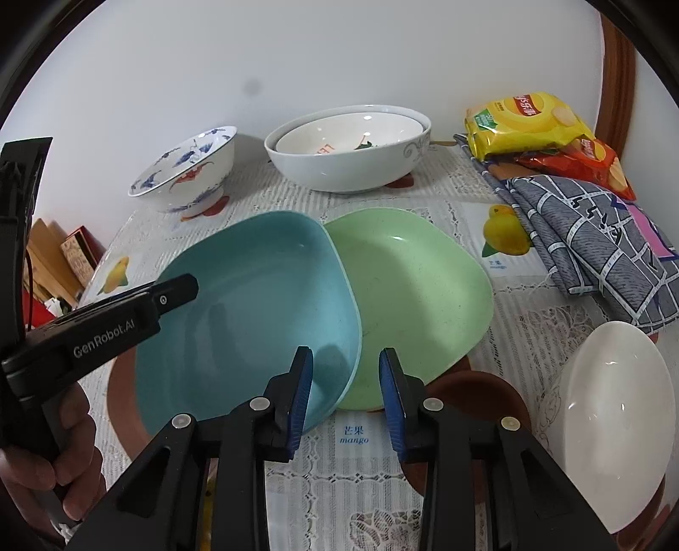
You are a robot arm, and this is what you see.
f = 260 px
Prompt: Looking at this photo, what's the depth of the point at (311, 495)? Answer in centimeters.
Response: 11.6 cm

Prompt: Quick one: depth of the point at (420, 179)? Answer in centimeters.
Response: 28.5 cm

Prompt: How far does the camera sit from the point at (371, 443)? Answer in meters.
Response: 0.132 m

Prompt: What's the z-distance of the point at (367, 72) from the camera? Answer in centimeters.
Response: 28.2 cm

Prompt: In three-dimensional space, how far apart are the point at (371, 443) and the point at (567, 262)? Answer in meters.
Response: 0.201 m

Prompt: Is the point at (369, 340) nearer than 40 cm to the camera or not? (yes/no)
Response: yes

